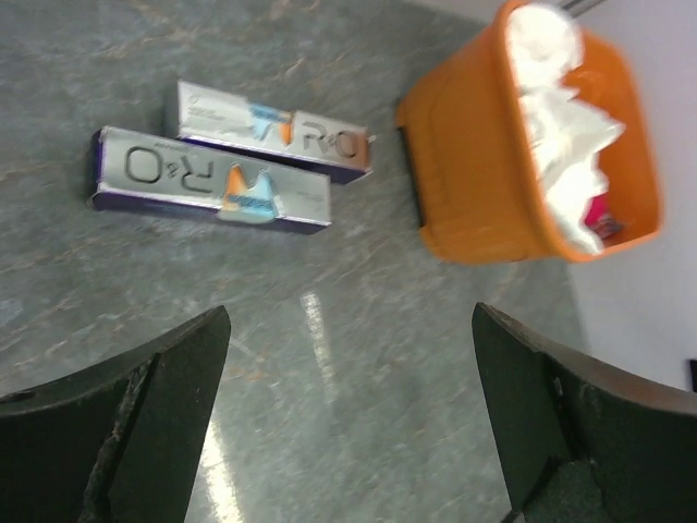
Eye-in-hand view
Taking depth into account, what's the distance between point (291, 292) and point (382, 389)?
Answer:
about 14.8 cm
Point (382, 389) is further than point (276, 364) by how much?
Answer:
about 7.2 cm
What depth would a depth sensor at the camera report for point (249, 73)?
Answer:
about 41.0 cm
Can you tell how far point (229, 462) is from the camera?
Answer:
about 34.3 cm
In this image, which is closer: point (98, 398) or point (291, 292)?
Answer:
point (98, 398)
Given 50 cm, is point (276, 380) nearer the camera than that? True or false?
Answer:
true
